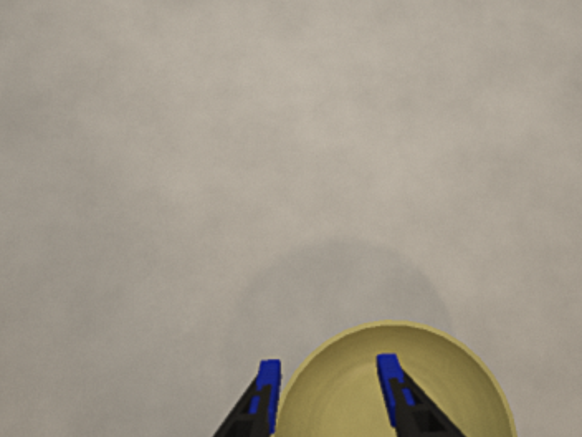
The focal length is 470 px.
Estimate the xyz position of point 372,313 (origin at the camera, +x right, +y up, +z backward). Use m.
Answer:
(0.056, -0.064, -0.308)

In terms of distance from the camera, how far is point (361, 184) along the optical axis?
329 mm

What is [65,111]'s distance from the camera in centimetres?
33.9

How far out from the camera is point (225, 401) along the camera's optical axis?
11.64 inches

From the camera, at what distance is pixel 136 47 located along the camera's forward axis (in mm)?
351

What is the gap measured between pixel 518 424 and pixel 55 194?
1.123 ft

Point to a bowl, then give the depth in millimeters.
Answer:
(353, 436), 287 millimeters

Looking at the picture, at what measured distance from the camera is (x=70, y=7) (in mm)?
357

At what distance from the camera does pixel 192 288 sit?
312 mm

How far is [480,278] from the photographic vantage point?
314 millimetres

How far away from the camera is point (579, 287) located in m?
0.313

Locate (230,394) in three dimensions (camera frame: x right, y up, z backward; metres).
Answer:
(-0.037, -0.112, -0.296)
